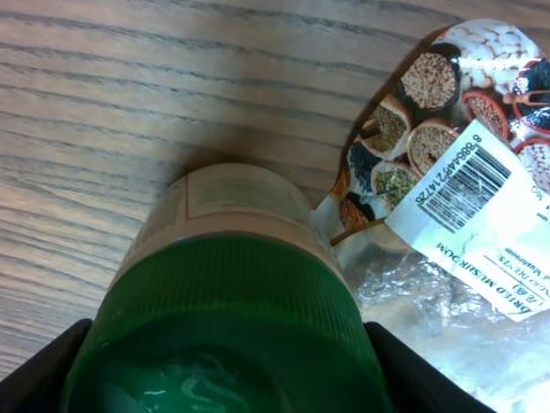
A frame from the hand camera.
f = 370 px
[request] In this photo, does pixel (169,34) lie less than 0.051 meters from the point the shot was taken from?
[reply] nope
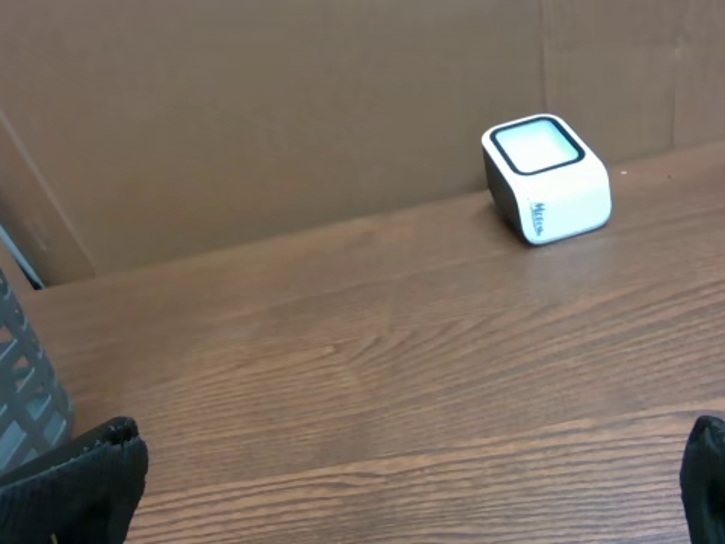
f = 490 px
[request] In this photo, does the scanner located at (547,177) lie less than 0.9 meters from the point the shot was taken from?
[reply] yep
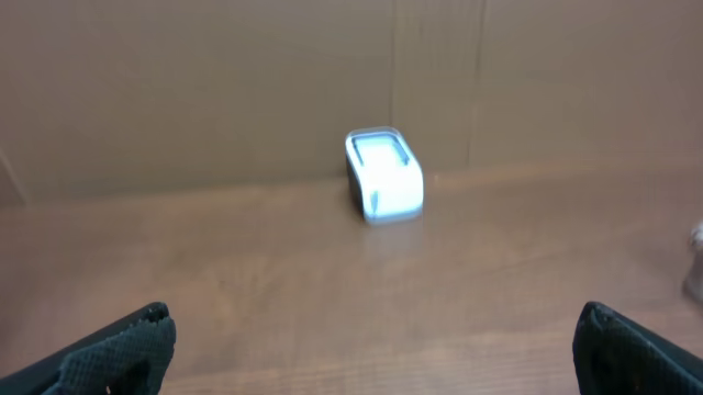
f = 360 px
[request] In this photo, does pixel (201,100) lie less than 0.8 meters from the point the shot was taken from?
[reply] yep
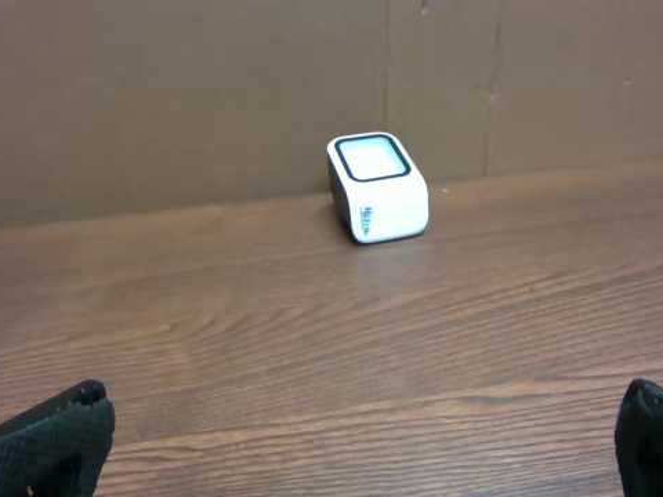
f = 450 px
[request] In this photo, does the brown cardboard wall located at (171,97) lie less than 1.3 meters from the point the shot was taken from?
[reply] yep
